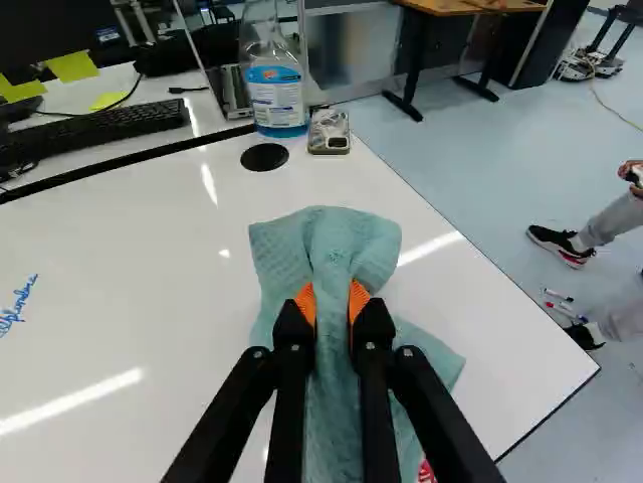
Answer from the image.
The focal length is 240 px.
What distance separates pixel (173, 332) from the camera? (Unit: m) around 0.257 metres
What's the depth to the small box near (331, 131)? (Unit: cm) around 48.0 centimetres
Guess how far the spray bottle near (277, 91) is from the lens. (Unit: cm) around 41.6 centimetres
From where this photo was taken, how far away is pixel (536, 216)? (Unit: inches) around 57.1 inches
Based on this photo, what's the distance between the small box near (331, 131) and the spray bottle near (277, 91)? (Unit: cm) around 11.9 centimetres
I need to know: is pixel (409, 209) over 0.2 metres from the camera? yes
